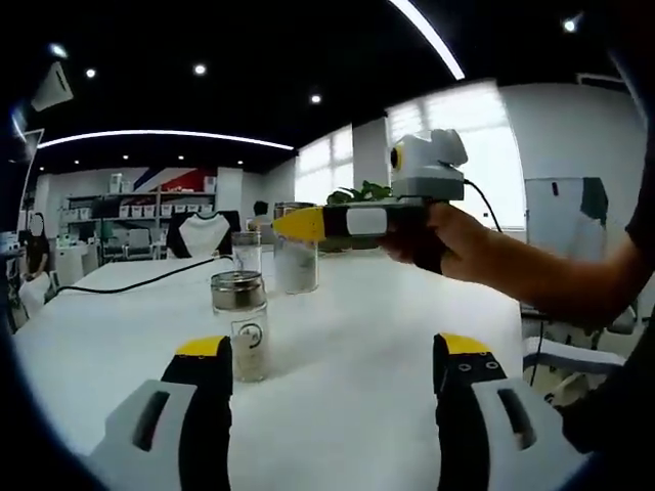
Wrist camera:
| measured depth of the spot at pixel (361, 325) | 24 cm |
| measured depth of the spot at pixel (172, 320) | 25 cm |
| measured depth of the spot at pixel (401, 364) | 16 cm |
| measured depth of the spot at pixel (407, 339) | 19 cm |
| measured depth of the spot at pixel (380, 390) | 13 cm |
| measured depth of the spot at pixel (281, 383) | 15 cm |
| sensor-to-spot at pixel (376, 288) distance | 35 cm |
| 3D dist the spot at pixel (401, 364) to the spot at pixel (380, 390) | 4 cm |
